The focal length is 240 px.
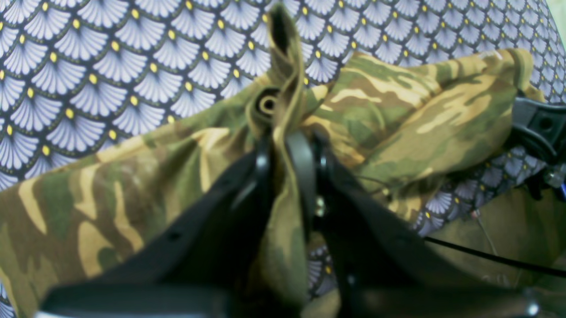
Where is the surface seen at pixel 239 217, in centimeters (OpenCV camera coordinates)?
(-1.6, 1.9, 8.1)

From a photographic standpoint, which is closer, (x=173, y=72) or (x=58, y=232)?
(x=58, y=232)

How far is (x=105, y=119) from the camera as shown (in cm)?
16.1

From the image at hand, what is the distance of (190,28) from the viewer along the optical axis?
0.585ft

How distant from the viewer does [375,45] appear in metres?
0.22

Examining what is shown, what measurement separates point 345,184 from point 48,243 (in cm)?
16.9

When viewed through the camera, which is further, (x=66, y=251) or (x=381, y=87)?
(x=381, y=87)

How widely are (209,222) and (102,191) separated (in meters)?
0.12

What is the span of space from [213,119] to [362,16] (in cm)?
17.1

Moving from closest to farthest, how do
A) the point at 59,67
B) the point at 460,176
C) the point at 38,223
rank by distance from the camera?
the point at 38,223 → the point at 59,67 → the point at 460,176

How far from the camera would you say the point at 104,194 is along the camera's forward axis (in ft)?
0.47

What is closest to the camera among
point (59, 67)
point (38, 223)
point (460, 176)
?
point (38, 223)

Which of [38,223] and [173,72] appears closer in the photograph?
[38,223]

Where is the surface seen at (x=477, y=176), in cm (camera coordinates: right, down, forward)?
(19.0, 1.5, 23.9)

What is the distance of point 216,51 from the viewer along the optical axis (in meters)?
0.18

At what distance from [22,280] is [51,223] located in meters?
0.03

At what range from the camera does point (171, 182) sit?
0.15 m

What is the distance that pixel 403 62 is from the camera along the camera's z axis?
9.17 inches

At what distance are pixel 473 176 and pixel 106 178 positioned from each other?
30.9 centimetres

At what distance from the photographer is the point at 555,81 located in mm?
290

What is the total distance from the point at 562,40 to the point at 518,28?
0.275ft

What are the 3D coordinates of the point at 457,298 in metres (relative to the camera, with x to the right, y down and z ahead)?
(0.029, 0.024, 0.041)

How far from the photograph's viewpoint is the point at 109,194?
0.471 ft
